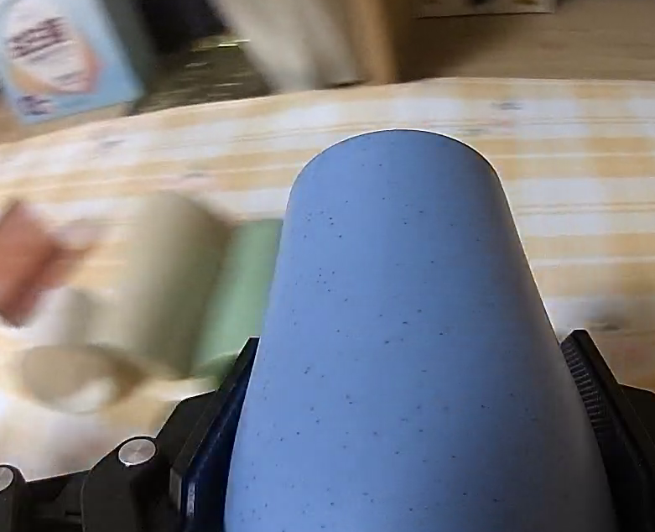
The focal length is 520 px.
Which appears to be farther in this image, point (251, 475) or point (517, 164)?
point (517, 164)

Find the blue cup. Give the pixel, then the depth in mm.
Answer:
[423,436], 67 mm

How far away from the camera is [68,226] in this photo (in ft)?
1.532

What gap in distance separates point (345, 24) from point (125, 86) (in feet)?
1.157

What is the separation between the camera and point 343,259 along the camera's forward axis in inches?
3.48

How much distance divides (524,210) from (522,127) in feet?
0.314

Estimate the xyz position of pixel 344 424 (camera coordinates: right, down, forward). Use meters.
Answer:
(0.002, 0.022, 0.071)

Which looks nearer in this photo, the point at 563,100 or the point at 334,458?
the point at 334,458

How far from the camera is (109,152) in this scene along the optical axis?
538 mm

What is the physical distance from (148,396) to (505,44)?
0.507m

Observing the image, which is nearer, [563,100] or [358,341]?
[358,341]

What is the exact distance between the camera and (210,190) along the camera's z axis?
0.440 meters

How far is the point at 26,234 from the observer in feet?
1.272

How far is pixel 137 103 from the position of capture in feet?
2.146

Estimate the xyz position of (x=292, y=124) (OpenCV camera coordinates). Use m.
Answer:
(-0.035, -0.130, 0.471)

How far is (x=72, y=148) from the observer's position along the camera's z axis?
0.574m

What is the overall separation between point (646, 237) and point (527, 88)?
0.197m

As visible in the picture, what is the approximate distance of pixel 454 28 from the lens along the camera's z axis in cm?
57.3
